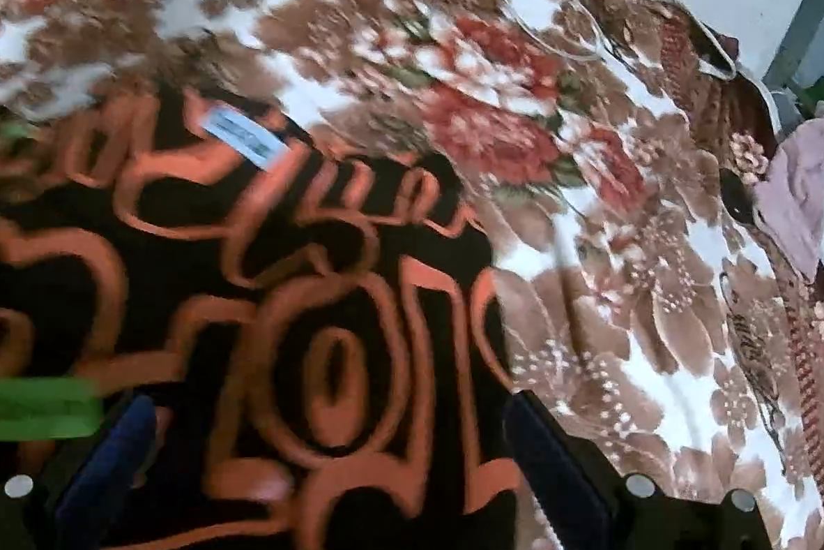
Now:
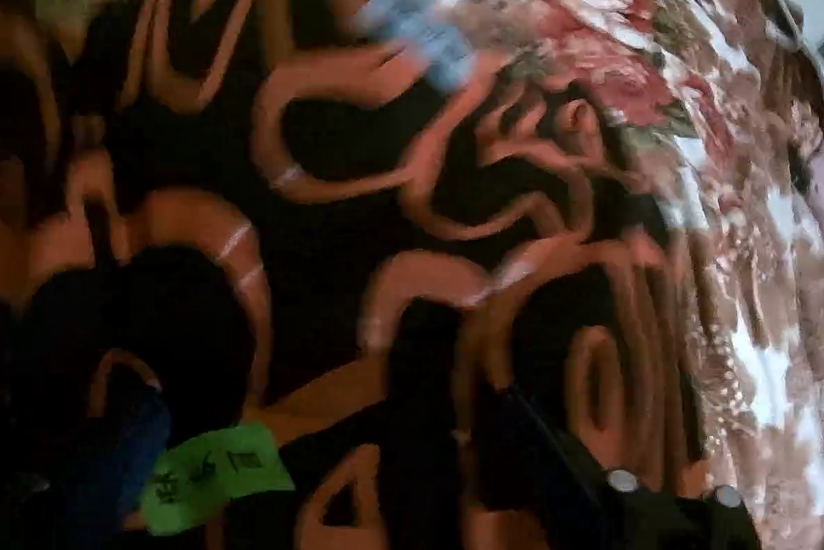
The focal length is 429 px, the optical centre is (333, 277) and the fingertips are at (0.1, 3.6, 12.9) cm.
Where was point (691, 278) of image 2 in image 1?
[559, 312]
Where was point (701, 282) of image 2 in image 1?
[573, 314]
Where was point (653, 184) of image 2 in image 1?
[490, 231]
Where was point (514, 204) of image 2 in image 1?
[297, 252]
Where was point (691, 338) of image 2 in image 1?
[552, 365]
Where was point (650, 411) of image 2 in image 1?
[400, 401]
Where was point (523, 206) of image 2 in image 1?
[311, 253]
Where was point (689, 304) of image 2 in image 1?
[552, 335]
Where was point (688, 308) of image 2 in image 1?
[550, 339]
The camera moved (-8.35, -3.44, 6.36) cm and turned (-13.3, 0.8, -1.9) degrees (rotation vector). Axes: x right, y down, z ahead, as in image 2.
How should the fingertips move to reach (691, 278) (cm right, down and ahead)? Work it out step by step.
In image 1: (559, 312)
Lens distortion: too large to triangulate
Depth ≈ 21.5 cm
Right of the camera ≈ 24.3 cm
Down from the camera ≈ 0.1 cm
From the fingertips = (right, down, depth) − fingertips = (24.3, 0.1, 21.5) − (0.1, 3.6, 12.9) = (24.2, -3.5, 8.6) cm
If I closed now, would that point be between the fingertips? no
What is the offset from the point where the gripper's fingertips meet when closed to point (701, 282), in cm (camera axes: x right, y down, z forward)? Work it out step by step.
In image 1: (573, 314)
Lens distortion: too large to triangulate
Depth ≈ 21.3 cm
Right of the camera ≈ 25.3 cm
Down from the camera ≈ 0.4 cm
From the fingertips = (right, down, depth) − fingertips = (25.3, 0.4, 21.3) − (0.1, 3.6, 12.9) = (25.2, -3.2, 8.4) cm
If I closed now, would that point be between the fingertips? no
